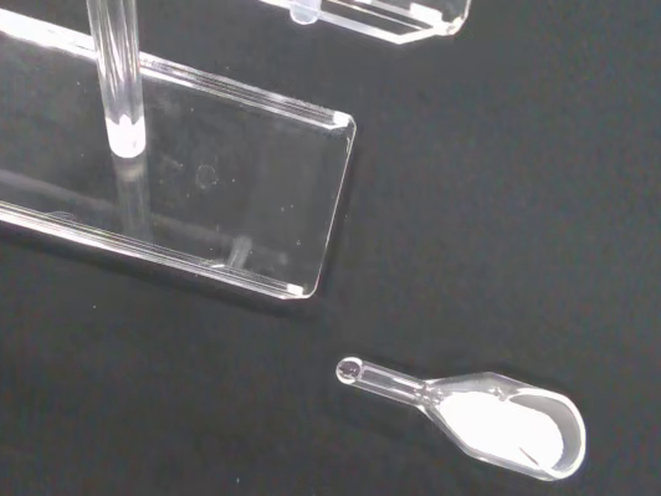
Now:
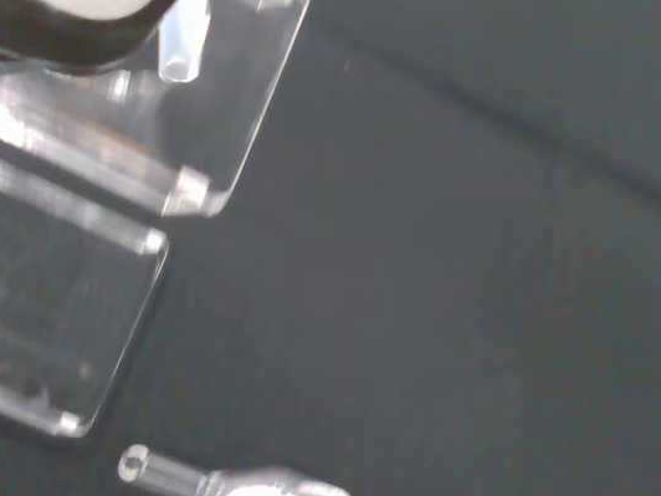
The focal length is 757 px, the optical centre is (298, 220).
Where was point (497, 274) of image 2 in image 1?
out of view
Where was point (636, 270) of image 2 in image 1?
out of view
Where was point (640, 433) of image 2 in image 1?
out of view
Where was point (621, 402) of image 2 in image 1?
out of view
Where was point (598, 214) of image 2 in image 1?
out of view
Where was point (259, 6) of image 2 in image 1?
out of view
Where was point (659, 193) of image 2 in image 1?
out of view
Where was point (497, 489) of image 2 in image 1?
out of view
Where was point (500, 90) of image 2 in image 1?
out of view
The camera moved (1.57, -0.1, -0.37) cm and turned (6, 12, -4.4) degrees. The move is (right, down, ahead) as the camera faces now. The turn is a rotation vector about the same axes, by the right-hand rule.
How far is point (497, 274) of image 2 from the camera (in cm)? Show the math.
Same point in image 1: out of view, so can't triangulate
Estimated depth ≈ 44.5 cm
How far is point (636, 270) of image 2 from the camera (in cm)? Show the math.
Same point in image 1: out of view, so can't triangulate
Estimated depth ≈ 49.2 cm
